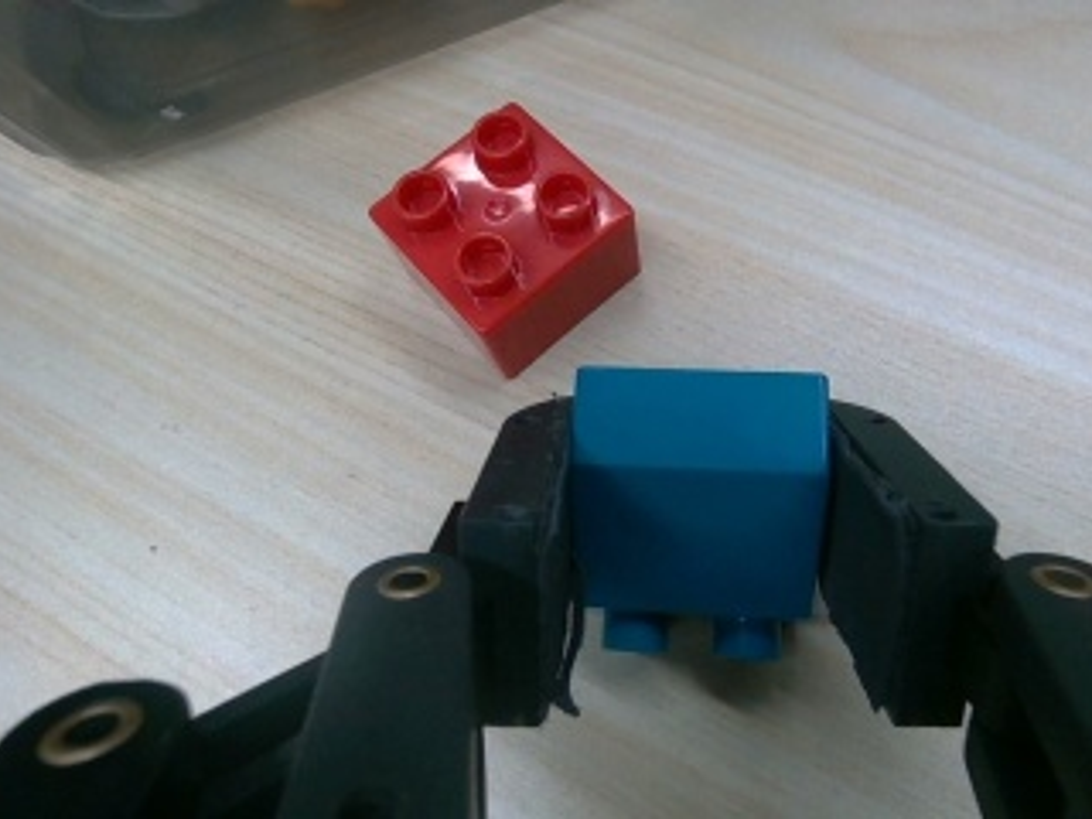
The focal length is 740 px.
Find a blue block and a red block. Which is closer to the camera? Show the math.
Blue block: pixel (697, 441), depth ~ 8.5 cm
Red block: pixel (503, 220), depth ~ 11.8 cm
Compare the depths: 8.5 < 11.8
Answer: blue block
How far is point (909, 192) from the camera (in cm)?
13.6
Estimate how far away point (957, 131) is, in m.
0.14
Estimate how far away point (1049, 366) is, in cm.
12.3
